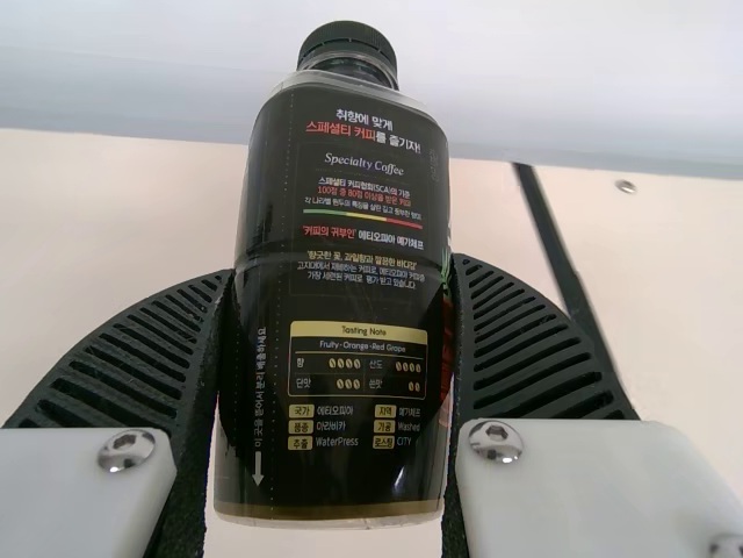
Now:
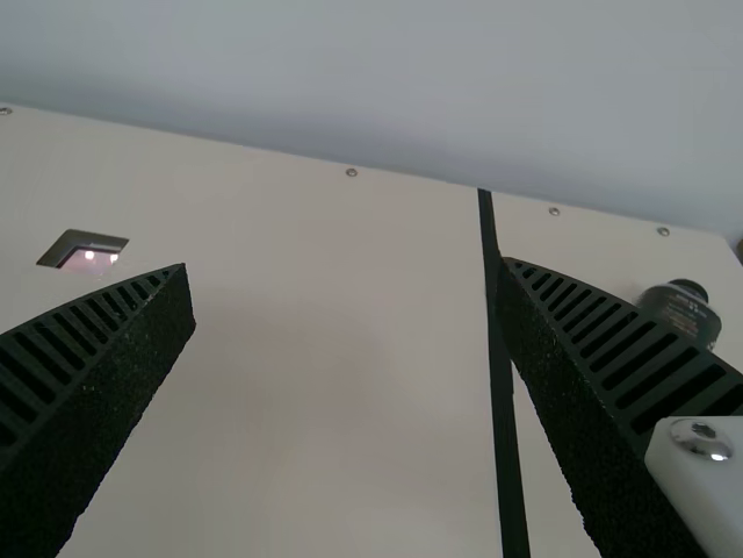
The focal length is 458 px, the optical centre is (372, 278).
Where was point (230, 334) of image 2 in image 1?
out of view
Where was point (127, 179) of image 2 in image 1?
out of view
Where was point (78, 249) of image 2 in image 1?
out of view
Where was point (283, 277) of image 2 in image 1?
hidden
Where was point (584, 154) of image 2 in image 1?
[663, 92]
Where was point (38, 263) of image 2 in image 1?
out of view
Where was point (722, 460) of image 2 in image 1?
on the gripper
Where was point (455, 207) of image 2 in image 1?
[499, 206]
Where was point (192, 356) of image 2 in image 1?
out of view
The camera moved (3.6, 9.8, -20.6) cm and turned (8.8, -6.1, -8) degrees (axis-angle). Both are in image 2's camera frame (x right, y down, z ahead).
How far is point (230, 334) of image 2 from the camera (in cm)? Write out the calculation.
In image 1: out of view, so can't triangulate
Depth by eye ≈ 38.1 cm
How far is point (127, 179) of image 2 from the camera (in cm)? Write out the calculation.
In image 1: out of view, so can't triangulate
Depth by eye ≈ 50.3 cm
